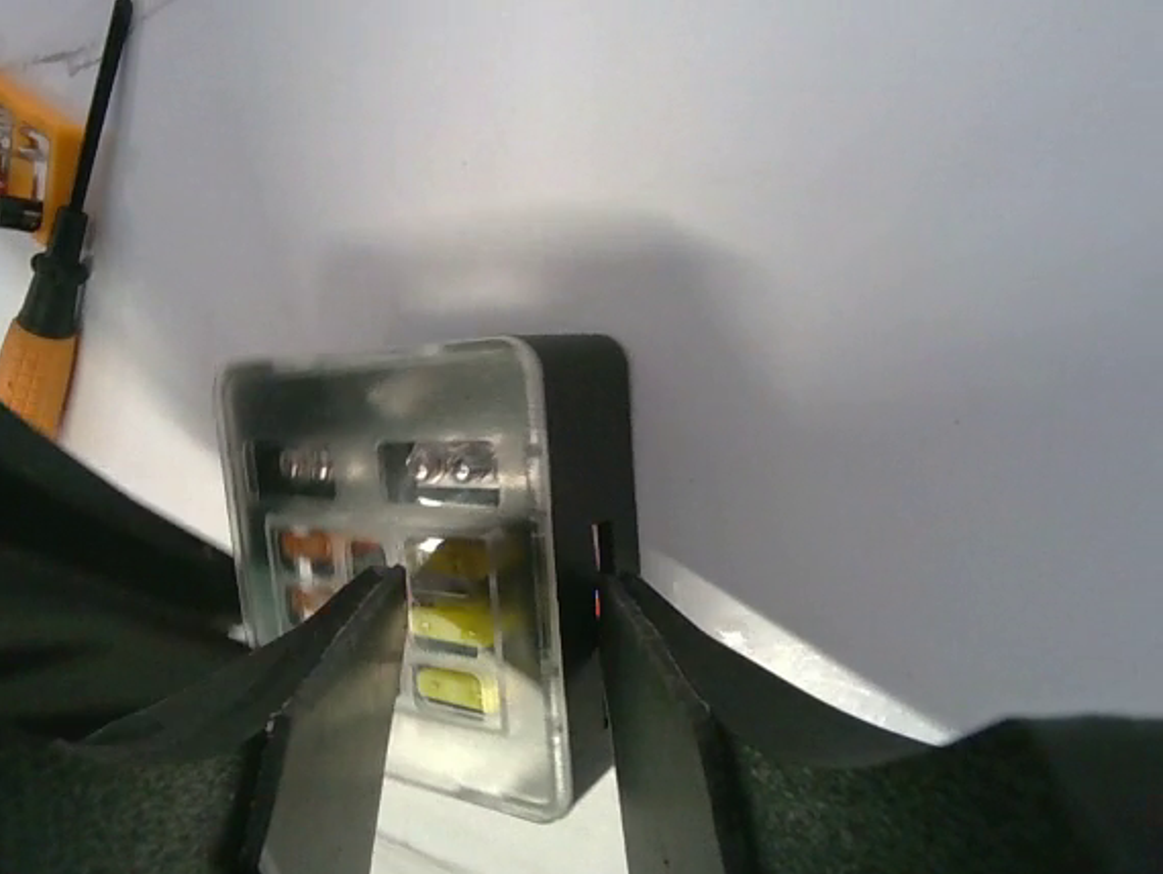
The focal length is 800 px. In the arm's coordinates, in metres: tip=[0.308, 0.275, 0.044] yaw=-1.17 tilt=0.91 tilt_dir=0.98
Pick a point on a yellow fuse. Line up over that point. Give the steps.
Yellow fuse: at (458, 689)
Spot straight below the gripper: (485, 586)
Gap right in the image ≈ -0.004 m
Gap up in the image ≈ -0.020 m
Image right, in the arm's axes = (cos(yaw), sin(yaw)) = (cos(-1.17), sin(-1.17)) = (0.390, -0.921)
Image up, in the arm's axes = (-sin(yaw), cos(yaw)) = (0.921, 0.390)
Move = gap right × image right + gap up × image up = -0.004 × (0.390, -0.921) + (-0.020) × (0.921, 0.390) = (-0.020, -0.004) m
New position = tip + move = (0.308, 0.275) + (-0.020, -0.004) = (0.288, 0.271) m
Length of the move = √((-0.020)² + (-0.004)²) = 0.02040 m
Already lined up (within 0.02 m)? 0.02040 ≥ 0.02, so no
